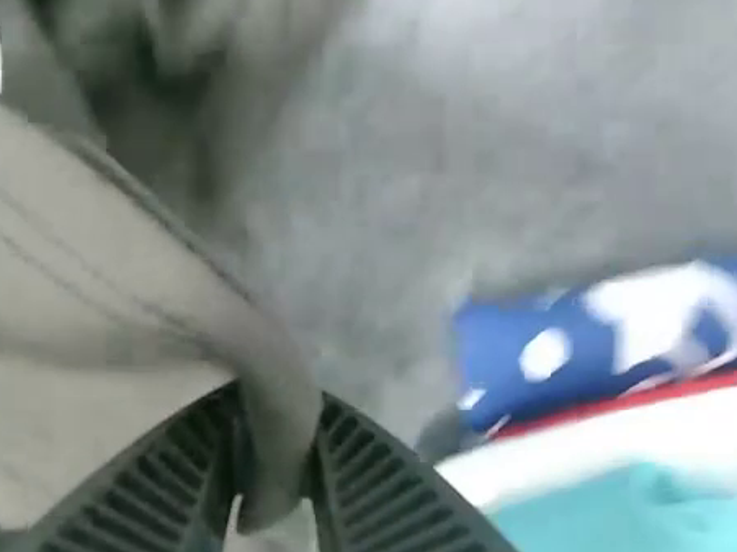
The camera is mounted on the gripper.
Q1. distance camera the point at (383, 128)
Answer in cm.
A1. Depth: 19.5 centimetres.

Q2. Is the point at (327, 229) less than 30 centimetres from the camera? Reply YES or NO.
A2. YES

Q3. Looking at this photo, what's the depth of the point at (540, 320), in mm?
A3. The camera is 193 millimetres from the point at (540, 320).

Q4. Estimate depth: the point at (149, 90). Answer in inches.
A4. I'd estimate 7.3 inches.

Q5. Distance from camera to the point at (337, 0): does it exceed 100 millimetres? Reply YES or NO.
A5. YES

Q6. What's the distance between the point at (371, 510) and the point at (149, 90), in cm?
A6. I'd say 13.0 centimetres.

